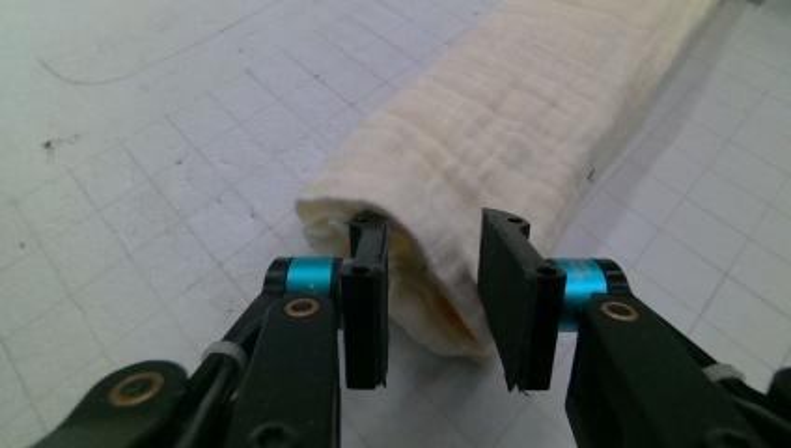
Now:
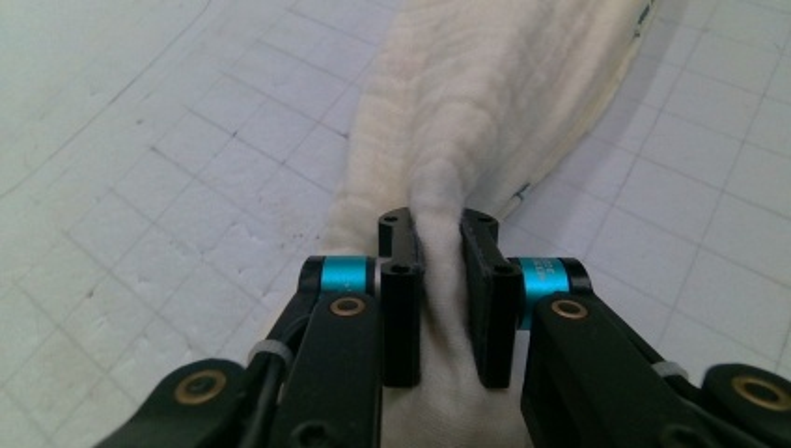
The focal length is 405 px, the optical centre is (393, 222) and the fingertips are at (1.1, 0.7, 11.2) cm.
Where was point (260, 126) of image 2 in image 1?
[338, 75]
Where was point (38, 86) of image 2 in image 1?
[161, 7]
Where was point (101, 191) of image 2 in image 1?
[200, 92]
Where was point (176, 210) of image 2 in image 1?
[259, 118]
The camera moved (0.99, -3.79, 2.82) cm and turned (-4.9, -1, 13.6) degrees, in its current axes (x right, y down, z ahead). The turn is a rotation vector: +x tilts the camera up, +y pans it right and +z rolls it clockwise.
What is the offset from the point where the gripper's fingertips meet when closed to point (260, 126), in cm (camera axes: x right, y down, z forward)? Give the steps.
Match in image 1: (338, 75)
Lens distortion: small
With the camera's turn undone = (338, 75) rotated by (4.9, 1, -13.6) degrees = (305, 52)
Shift in y = 52 - 126 = -74 px
Pixels from centre = 52 - 222 = -170 px
Depth = (focal length * move down - pixels from centre * move ahead) / shift = (405 * (-3.79) - (-170) * 2.82) / (-74) = (-1534.95 - (-479.4)) / (-74) = -1055.55 / (-74) = 14.3 cm
Right of the camera = (x - centre x) * depth / focal length = (260 - 393) * 14.3 / 405 = -4.7 cm
Down from the camera = (y - centre y) * depth / focal length = (126 - 222) * 14.3 / 405 = -3.4 cm
Offset = (right, down, depth) - fingertips = (-4.7, -3.4, 14.3) - (1.1, 0.7, 11.2) = (-5.8, -4.1, 3.1) cm
Would closing now pinch that exact spot? no
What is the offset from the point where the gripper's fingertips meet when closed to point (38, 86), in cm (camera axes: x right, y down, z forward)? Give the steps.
Match in image 1: (161, 7)
Lens distortion: small
With the camera's turn undone = (161, 7) rotated by (4.9, 1, -13.6) degrees = (111, 27)
Shift in x = 111 - 38 = 73 px
Pixels from centre = 111 - 393 = -282 px
Depth = (focal length * move right - pixels from centre * move ahead) / shift = (405 * 0.99 - (-282) * 2.82) / 73 = (400.95 - (-795.24)) / 73 = 1196.19 / 73 = 16.4 cm
Right of the camera = (x - centre x) * depth / focal length = (38 - 393) * 16.4 / 405 = -14.4 cm
Down from the camera = (y - centre y) * depth / focal length = (86 - 222) * 16.4 / 405 = -5.5 cm
Offset = (right, down, depth) - fingertips = (-14.4, -5.5, 16.4) - (1.1, 0.7, 11.2) = (-15.5, -6.2, 5.2) cm
Would closing now pinch that exact spot? no
